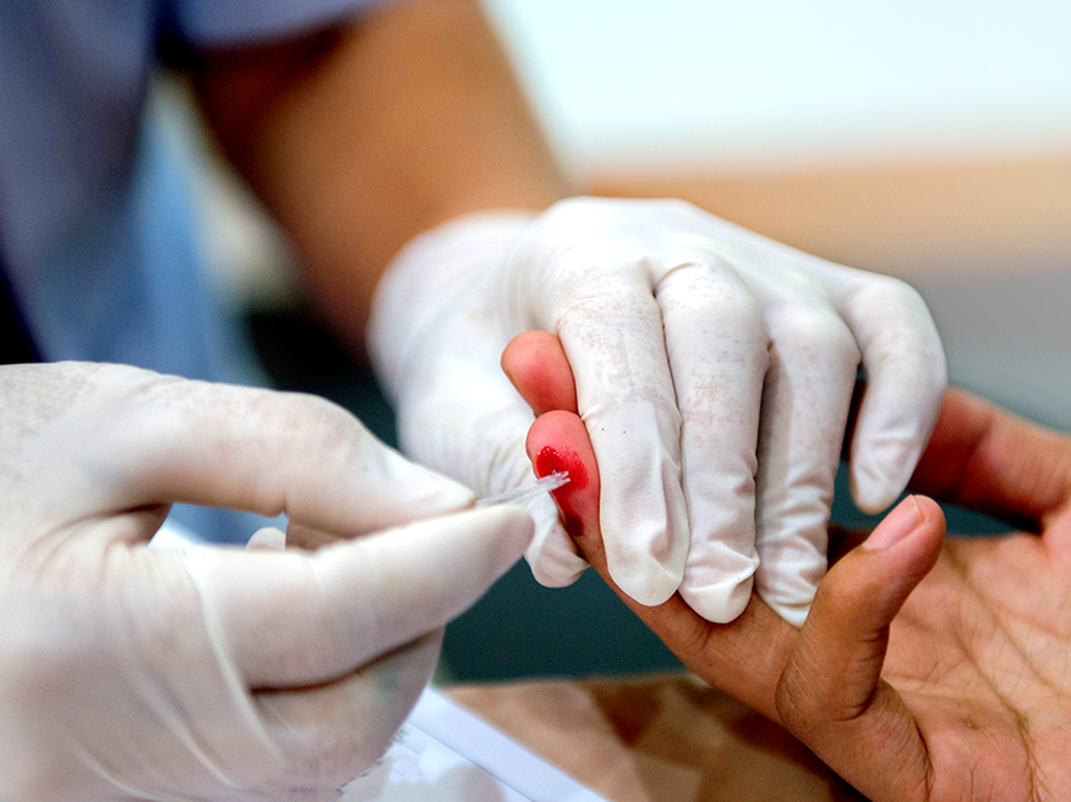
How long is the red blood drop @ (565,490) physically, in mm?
That's around 22 millimetres.
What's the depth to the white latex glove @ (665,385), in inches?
The depth is 9.5 inches.
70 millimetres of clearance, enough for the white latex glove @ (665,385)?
no
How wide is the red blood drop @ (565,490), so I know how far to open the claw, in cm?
It measures about 0.9 centimetres.
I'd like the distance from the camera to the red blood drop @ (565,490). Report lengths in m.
The depth is 0.236 metres.
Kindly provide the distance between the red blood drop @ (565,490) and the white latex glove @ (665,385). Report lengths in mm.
36 millimetres or so.
